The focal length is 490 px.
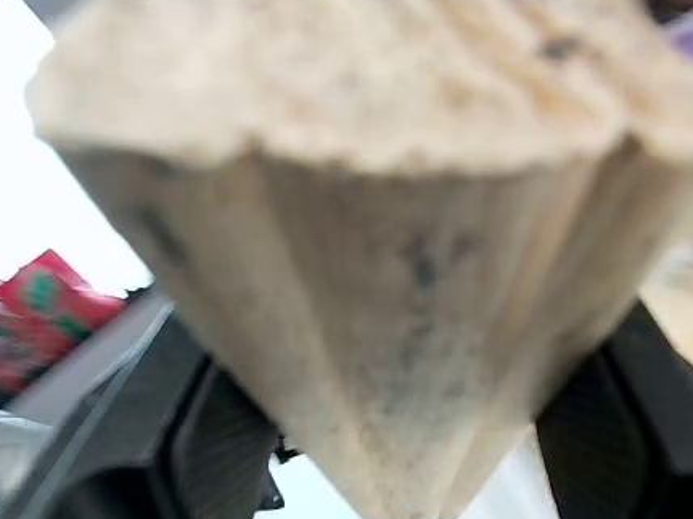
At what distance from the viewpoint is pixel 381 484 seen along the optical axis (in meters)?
0.092

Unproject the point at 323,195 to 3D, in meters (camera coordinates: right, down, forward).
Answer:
(-0.002, -0.006, 0.043)

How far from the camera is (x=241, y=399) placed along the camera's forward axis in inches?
2.62

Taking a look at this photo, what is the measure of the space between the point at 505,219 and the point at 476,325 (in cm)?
1.5

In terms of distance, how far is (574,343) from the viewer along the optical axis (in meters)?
0.058

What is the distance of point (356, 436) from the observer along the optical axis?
73 millimetres

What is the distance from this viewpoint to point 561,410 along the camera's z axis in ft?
0.220

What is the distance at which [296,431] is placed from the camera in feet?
0.241

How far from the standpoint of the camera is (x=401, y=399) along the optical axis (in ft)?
0.209

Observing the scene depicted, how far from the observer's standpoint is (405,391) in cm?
6.2

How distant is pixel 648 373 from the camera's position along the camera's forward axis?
57 millimetres

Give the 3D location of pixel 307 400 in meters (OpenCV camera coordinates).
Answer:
(-0.005, 0.019, 0.066)

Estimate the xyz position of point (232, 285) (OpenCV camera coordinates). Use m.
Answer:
(-0.012, 0.003, 0.053)

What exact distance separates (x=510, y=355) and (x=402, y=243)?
2.4cm

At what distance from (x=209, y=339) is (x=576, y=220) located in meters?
0.043

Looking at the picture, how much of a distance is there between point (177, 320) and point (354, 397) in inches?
0.99

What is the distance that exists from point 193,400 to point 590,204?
4.9 centimetres
